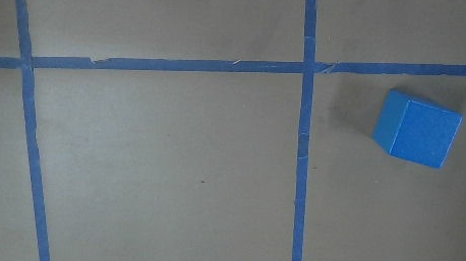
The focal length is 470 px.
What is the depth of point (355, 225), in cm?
46.2
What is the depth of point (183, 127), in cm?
43.0
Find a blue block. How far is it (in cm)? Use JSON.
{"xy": [417, 129], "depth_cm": 38.4}
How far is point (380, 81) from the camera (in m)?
0.425
